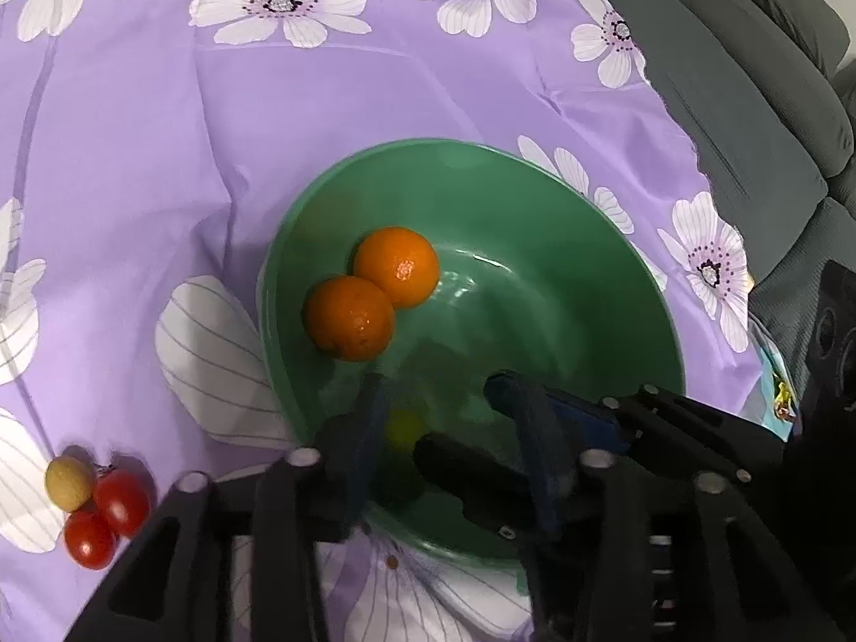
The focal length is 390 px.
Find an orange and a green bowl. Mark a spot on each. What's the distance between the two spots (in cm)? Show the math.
Orange: at (397, 259), depth: about 19.2 cm
Green bowl: at (543, 293), depth: about 25.9 cm
Offset across the image: about 9.1 cm
Depth offset = 25.9 - 19.2 = 6.7 cm
Distance = sqrt(offset across the image^2 + depth offset^2) = sqrt(9.1^2 + 6.7^2) = 11.3 cm
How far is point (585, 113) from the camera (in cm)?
54.4
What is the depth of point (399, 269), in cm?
19.2
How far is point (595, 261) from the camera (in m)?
0.234
